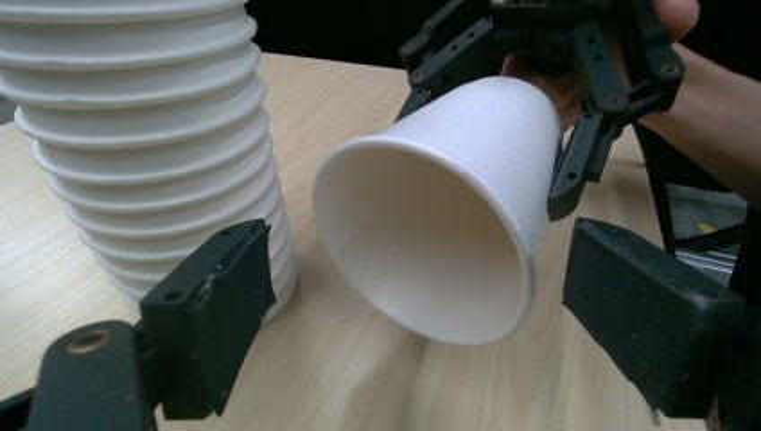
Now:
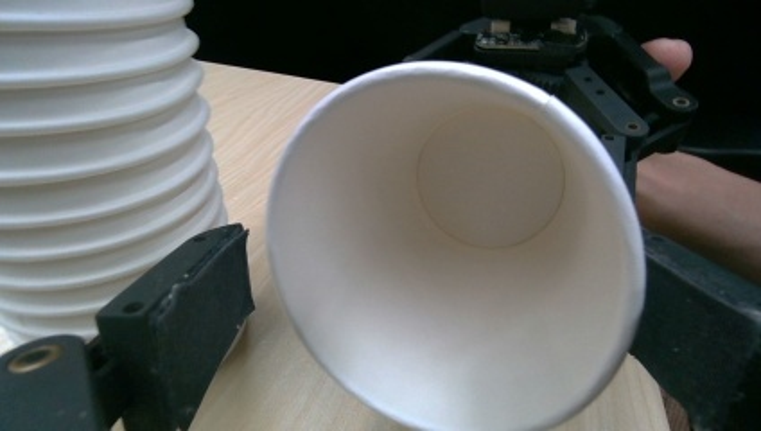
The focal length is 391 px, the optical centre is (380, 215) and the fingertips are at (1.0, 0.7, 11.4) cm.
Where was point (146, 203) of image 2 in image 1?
[218, 166]
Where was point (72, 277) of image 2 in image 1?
[163, 227]
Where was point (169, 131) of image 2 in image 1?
[236, 105]
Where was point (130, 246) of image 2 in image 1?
[205, 203]
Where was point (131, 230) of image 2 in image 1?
[207, 188]
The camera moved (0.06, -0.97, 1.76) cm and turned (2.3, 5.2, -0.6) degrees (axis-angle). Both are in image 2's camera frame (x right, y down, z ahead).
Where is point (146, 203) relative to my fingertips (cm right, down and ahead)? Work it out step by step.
In image 1: (218, 166)
Lens distortion: small
Corrected for the turn = (218, 166) rotated by (-2.3, -5.2, 0.6) degrees = (176, 178)
Shift in x = 176 - 146 = 30 px
Pixels from centre = 176 - 380 = -204 px
Depth = (focal length * move right - pixels from centre * move ahead) / shift = (391 * 0.06 - (-204) * 1.76) / 30 = (23.46 - (-359.04)) / 30 = 382.5 / 30 = 12.8 cm
Right of the camera = (x - centre x) * depth / focal length = (146 - 380) * 12.8 / 391 = -7.7 cm
Down from the camera = (y - centre y) * depth / focal length = (203 - 215) * 12.8 / 391 = -0.4 cm
From the fingertips = (right, down, depth) - fingertips = (-7.7, -0.4, 12.8) - (1.0, 0.7, 11.4) = (-8.7, -1.1, 1.4) cm
Is that point where the fingertips would close? no
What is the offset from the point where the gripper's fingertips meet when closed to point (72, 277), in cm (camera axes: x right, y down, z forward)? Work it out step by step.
In image 1: (163, 227)
Lens distortion: small
Corrected for the turn = (163, 227) rotated by (-2.3, -5.2, 0.6) degrees = (113, 241)
Shift in x = 113 - 72 = 41 px
Pixels from centre = 113 - 380 = -267 px
Depth = (focal length * move right - pixels from centre * move ahead) / shift = (391 * 0.06 - (-267) * 1.76) / 41 = (23.46 - (-469.92)) / 41 = 493.38 / 41 = 12.0 cm
Right of the camera = (x - centre x) * depth / focal length = (72 - 380) * 12.0 / 391 = -9.5 cm
Down from the camera = (y - centre y) * depth / focal length = (277 - 215) * 12.0 / 391 = 1.9 cm
From the fingertips = (right, down, depth) - fingertips = (-9.5, 1.9, 12.0) - (1.0, 0.7, 11.4) = (-10.5, 1.2, 0.6) cm
Is that point where the fingertips would close? no
